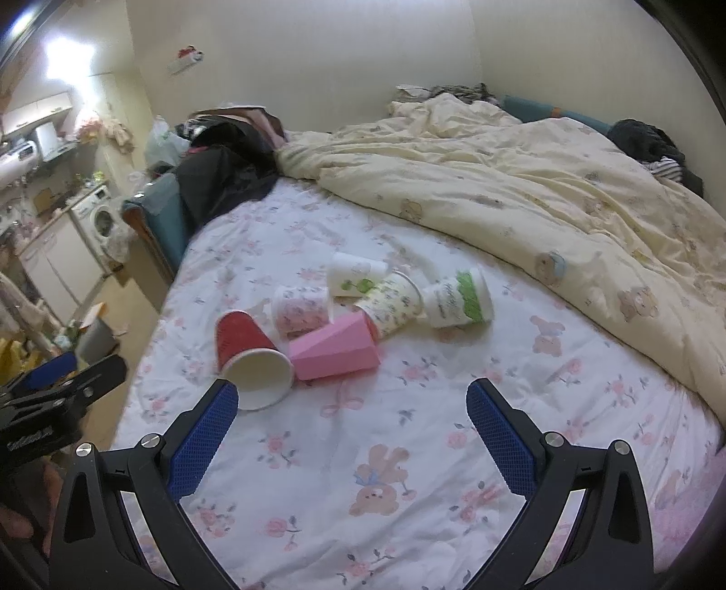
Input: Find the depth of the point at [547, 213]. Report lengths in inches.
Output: 16.4 inches
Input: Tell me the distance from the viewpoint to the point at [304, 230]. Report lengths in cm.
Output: 59.9 centimeters
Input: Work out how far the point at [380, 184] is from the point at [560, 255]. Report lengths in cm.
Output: 39.6 centimeters
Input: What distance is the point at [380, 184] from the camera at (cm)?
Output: 57.0 centimeters
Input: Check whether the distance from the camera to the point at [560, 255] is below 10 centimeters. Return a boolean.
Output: False
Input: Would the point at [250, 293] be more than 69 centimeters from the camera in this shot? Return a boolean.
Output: False
